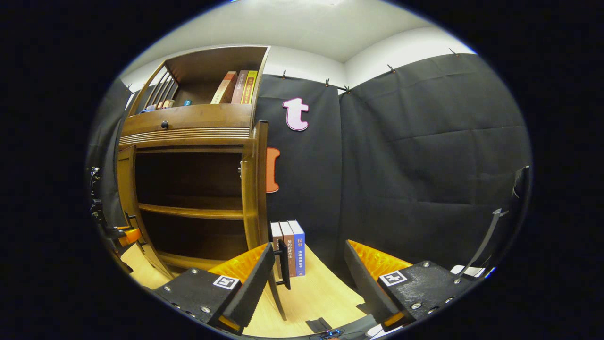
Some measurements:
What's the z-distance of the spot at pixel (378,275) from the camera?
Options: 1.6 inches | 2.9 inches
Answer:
2.9 inches
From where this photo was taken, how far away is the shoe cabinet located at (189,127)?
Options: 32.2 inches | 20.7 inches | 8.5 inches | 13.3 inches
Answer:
13.3 inches
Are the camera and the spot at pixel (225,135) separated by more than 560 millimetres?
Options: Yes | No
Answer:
No
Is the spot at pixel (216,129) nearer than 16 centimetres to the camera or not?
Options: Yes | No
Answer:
No
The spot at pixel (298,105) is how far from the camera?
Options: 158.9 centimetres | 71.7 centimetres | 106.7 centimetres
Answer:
106.7 centimetres
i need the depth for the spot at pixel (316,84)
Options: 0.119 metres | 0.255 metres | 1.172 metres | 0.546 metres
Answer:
1.172 metres
